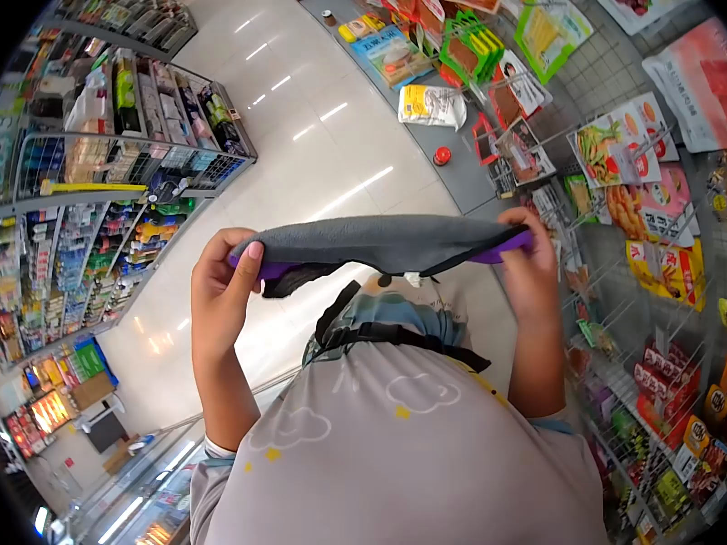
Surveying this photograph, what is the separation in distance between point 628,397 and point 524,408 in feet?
3.16

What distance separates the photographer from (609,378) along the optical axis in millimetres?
863

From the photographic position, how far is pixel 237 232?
0.25m

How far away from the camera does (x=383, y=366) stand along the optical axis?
299mm

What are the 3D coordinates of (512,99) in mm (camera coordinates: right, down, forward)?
(422, -505, 607)

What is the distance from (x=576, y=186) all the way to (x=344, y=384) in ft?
2.89

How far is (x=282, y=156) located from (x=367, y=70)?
70.8cm

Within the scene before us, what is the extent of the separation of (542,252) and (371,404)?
9.13 inches

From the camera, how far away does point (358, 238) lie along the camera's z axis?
24.4 centimetres

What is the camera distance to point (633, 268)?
473 mm

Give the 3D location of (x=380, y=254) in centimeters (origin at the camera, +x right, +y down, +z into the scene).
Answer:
(1.9, -2.0, 31.8)

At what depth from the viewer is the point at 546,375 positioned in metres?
0.29

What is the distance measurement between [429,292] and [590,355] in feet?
3.66

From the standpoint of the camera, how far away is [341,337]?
38.8 centimetres

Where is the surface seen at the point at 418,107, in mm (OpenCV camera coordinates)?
(250, -794, 1146)

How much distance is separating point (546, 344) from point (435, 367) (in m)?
0.14

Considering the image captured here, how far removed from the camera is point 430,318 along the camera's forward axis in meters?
0.42

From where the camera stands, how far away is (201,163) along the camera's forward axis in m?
1.14
